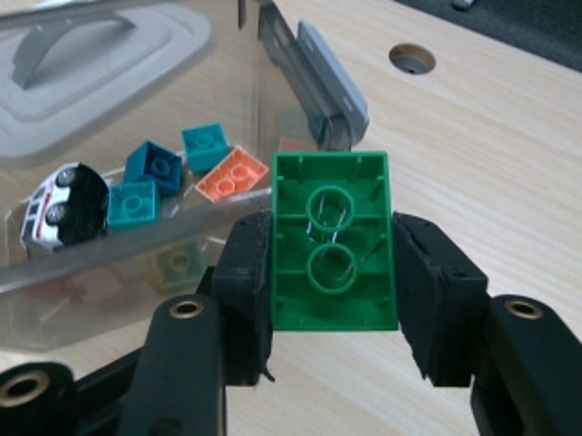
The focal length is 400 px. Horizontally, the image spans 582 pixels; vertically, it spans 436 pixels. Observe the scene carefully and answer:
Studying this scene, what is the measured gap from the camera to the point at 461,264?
7.1 centimetres

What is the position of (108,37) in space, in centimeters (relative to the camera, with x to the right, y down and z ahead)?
(-11.2, -11.1, 24.3)

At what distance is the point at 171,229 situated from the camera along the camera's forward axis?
0.513ft

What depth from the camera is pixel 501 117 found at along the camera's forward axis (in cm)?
37.5

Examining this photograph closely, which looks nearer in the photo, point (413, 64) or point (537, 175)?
point (537, 175)

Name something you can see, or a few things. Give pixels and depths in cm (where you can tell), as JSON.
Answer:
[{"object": "green brick", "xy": [331, 240]}, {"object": "toy car", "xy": [66, 206], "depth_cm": 25.3}, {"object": "orange brick", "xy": [231, 175], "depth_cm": 30.0}]

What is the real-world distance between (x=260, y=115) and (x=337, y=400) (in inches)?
7.91

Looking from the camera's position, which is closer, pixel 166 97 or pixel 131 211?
pixel 131 211

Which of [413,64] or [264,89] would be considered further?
[413,64]

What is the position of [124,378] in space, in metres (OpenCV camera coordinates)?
(-0.027, 0.026, 0.063)

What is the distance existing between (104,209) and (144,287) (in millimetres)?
109

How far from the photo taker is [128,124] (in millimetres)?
347

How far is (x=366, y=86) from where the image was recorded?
1.273ft

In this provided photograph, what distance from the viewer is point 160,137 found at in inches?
13.51

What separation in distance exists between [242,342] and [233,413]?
0.639 ft

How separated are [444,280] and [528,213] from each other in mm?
304

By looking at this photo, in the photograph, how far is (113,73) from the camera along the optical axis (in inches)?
10.83

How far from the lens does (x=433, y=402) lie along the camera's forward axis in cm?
24.8
